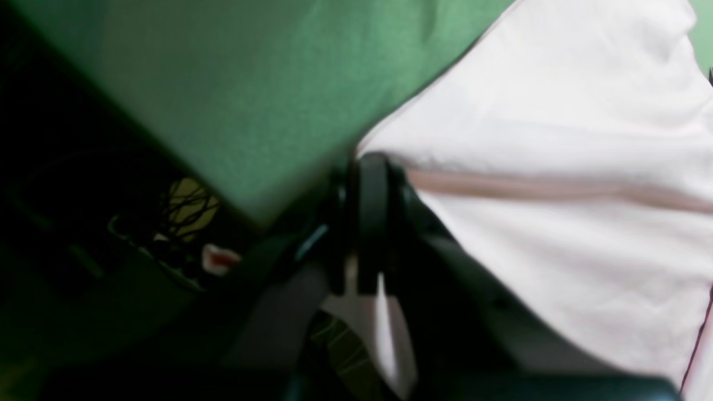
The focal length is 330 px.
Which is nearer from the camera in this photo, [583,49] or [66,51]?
[66,51]

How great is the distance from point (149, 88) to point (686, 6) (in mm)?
483

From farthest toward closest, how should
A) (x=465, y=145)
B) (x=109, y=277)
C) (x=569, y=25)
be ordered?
(x=109, y=277) → (x=569, y=25) → (x=465, y=145)

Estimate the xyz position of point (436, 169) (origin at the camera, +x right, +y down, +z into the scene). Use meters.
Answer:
(0.044, -0.017, 0.178)

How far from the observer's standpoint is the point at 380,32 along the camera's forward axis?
0.19m

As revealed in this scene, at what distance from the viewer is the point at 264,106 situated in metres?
0.16

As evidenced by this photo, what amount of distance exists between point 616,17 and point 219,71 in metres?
0.33

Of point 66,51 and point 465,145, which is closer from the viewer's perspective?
point 66,51

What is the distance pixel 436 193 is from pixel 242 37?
0.13 meters

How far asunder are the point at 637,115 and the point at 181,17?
13.65 inches

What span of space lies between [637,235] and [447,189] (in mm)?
186

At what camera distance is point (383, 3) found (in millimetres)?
189

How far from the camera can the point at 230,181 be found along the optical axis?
15.6cm

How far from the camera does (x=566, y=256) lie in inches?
8.56

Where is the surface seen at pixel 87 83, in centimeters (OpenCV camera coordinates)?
(-11.1, -4.8, 13.5)

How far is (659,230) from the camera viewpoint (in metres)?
0.27

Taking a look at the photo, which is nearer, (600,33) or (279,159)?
(279,159)

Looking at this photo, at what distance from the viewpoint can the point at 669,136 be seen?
0.940 ft

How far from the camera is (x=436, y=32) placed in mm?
203

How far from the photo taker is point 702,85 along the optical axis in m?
0.33

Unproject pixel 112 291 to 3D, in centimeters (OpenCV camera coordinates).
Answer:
(-54.9, 20.5, 74.0)

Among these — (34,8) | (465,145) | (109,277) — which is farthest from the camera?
(109,277)

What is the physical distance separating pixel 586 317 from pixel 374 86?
0.21 meters
